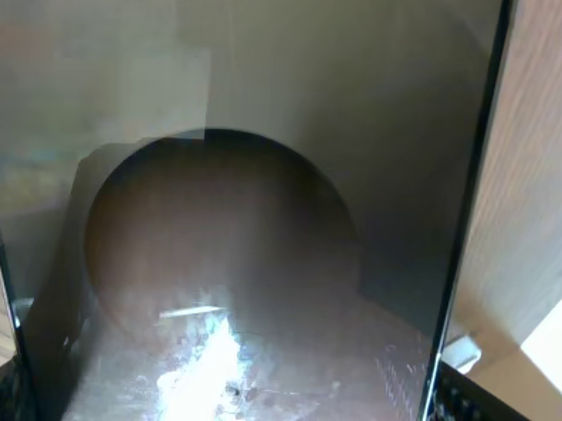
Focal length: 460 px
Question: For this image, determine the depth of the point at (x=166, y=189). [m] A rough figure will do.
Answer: It's 0.08 m away.

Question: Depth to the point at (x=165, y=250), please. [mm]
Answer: Somewhere near 79 mm.

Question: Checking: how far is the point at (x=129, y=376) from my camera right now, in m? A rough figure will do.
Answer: Maybe 0.08 m.

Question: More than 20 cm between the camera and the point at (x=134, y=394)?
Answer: no

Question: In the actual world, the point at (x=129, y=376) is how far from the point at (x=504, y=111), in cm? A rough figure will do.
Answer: They're about 20 cm apart.

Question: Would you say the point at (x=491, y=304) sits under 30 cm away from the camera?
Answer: no

